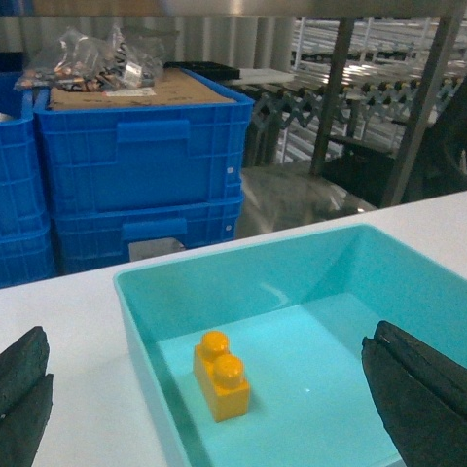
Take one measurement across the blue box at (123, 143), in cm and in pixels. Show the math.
Actual size ≈ 30.3 cm
Edges: (44, 151), (244, 131)
Size in the image = √((244 − 44)² + (151 − 131)²) = 201 px
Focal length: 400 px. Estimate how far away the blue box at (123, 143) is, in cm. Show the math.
Depth = focal length × actual size ÷ size in the image = 400 × 30.3 ÷ 201 = 60.3 cm
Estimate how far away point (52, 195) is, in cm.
59.1
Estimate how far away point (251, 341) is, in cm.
43.8
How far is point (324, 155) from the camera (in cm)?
154.4
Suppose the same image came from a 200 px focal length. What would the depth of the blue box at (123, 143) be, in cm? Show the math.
Depth = focal length × actual size ÷ size in the image = 200 × 30.3 ÷ 201 = 30.1 cm
